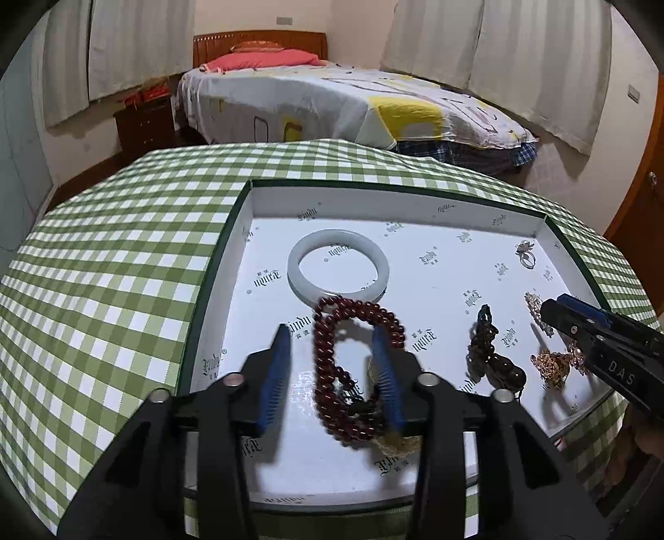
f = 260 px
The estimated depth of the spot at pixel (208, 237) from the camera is 7.7 in.
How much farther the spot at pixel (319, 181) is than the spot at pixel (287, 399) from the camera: 3.3 in.
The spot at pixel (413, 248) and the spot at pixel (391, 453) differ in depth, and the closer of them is the spot at pixel (391, 453).
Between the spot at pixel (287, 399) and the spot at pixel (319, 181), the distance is 6.3 in.
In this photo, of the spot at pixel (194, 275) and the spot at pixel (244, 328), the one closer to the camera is the spot at pixel (244, 328).
